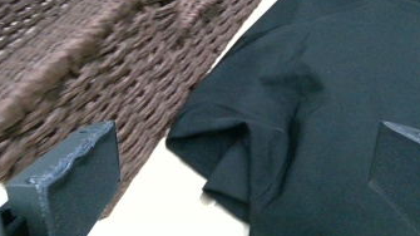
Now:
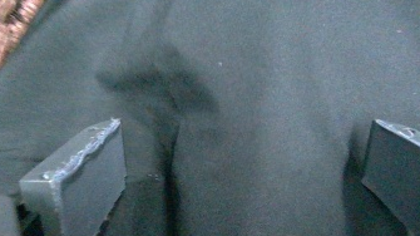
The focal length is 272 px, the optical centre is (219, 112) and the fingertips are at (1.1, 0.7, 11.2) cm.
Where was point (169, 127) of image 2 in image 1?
[295, 105]
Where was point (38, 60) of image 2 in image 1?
[230, 67]
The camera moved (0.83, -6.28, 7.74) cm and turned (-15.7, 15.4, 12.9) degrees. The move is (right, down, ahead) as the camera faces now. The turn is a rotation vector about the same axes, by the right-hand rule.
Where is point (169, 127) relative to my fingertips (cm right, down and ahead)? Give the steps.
In image 1: (295, 105)
Lens distortion: small
Without the rotation = (295, 105) rotated by (15.7, -15.4, -12.9) degrees = (210, 21)
Parallax in y = 21 - 127 = -106 px
Pixels from centre = 21 - 112 = -91 px
Depth = (focal length × move down - pixels from centre × move ahead) / parallax = (272 × (-6.28) - (-91) × 7.74) / (-106) = (-1708.16 - (-704.34)) / (-106) = -1003.82 / (-106) = 9.5 cm
Right of the camera = (x - centre x) × depth / focal length = (169 - 219) × 9.5 / 272 = -1.7 cm
Down from the camera = (y - centre y) × depth / focal length = (127 - 112) × 9.5 / 272 = 0.5 cm
Offset = (right, down, depth) - fingertips = (-1.7, 0.5, 9.5) - (1.1, 0.7, 11.2) = (-2.8, -0.2, -1.7) cm
Would closing now pinch that exact spot? maybe
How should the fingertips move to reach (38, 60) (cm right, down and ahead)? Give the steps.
In image 1: (230, 67)
Lens distortion: small
Without the rotation = (230, 67) rotated by (15.7, -15.4, -12.9) degrees = (133, -11)
Parallax in x = 133 - 38 = 95 px
Pixels from centre = 133 - 219 = -86 px
Depth = (focal length × move right - pixels from centre × move ahead) / parallax = (272 × 0.83 - (-86) × 7.74) / 95 = (225.76 - (-665.64)) / 95 = 891.4 / 95 = 9.4 cm
Right of the camera = (x - centre x) × depth / focal length = (38 - 219) × 9.4 / 272 = -6.3 cm
Down from the camera = (y - centre y) × depth / focal length = (60 - 112) × 9.4 / 272 = -1.8 cm
Offset = (right, down, depth) - fingertips = (-6.3, -1.8, 9.4) - (1.1, 0.7, 11.2) = (-7.4, -2.5, -1.8) cm
Would closing now pinch that exact spot? no
